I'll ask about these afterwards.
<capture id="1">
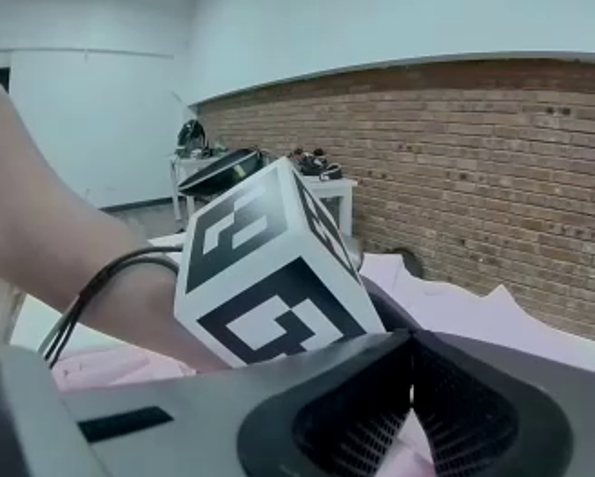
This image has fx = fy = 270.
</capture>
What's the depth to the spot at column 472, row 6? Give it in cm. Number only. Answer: 76.1
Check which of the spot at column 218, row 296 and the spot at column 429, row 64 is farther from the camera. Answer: spot at column 429, row 64
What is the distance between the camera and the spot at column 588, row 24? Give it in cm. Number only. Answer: 41.7
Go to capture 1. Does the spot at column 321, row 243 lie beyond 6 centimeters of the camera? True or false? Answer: True.
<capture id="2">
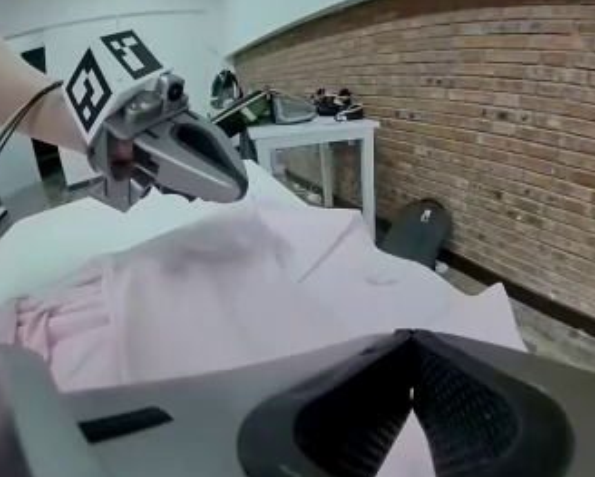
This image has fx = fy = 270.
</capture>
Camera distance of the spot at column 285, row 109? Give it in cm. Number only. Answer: 122.8
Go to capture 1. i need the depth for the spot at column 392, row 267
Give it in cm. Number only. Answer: 47.6
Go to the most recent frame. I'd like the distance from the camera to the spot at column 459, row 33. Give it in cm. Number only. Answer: 80.1
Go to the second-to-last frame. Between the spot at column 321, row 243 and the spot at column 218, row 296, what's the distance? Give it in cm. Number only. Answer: 4.3
